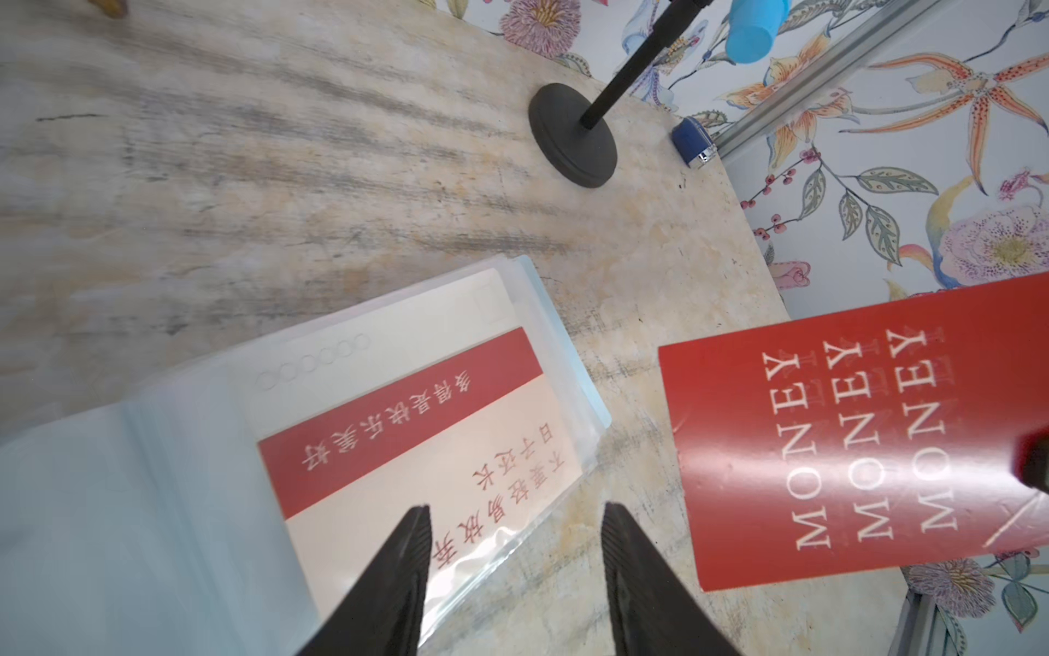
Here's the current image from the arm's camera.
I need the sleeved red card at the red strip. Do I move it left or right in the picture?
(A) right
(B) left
(B)
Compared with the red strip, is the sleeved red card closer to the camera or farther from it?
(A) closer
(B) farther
(A)
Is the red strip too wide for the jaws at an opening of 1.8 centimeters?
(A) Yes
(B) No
(A)
